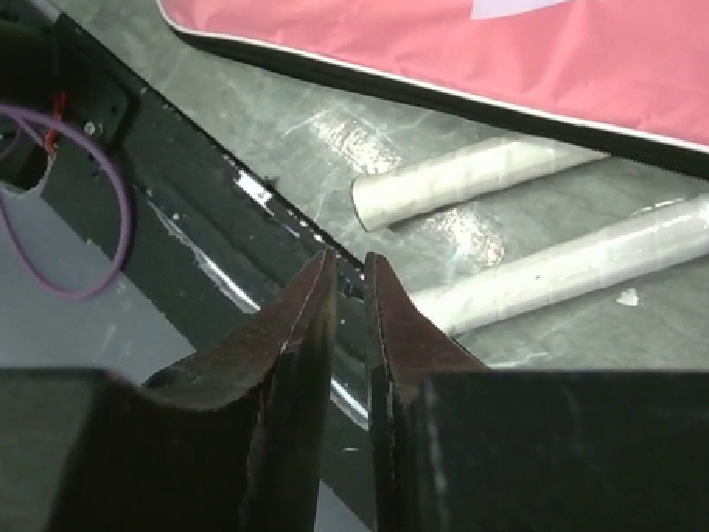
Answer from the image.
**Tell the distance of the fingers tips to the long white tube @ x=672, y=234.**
17.1 centimeters

